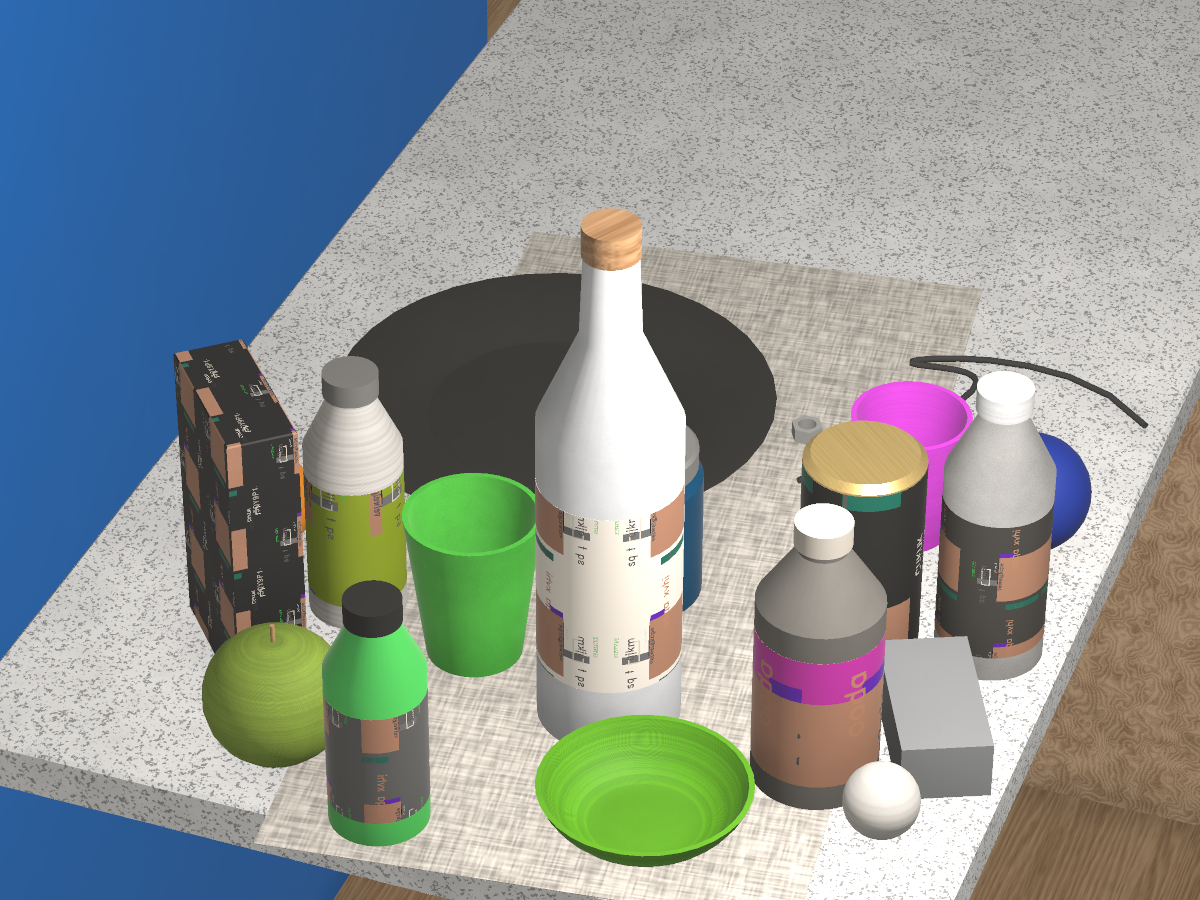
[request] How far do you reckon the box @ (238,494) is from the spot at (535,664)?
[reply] Approx. 0.7 feet.
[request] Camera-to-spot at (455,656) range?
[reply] Approx. 7.5 feet.
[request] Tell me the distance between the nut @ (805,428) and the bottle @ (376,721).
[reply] Approx. 1.4 feet.
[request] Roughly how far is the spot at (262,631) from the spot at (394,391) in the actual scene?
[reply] Approx. 1.0 feet.
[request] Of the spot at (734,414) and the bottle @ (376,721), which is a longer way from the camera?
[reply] The spot at (734,414).
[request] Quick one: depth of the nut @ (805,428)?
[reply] Approx. 8.1 feet.
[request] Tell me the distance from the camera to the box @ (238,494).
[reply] Approx. 7.2 feet.
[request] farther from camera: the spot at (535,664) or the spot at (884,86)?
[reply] The spot at (884,86).
